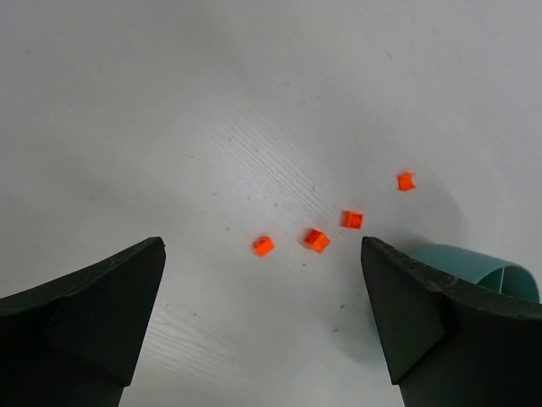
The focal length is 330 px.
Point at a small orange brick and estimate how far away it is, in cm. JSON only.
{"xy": [317, 241], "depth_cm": 29.9}
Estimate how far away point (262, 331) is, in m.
0.307
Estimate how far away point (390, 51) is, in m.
0.317
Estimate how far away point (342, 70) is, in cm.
29.8
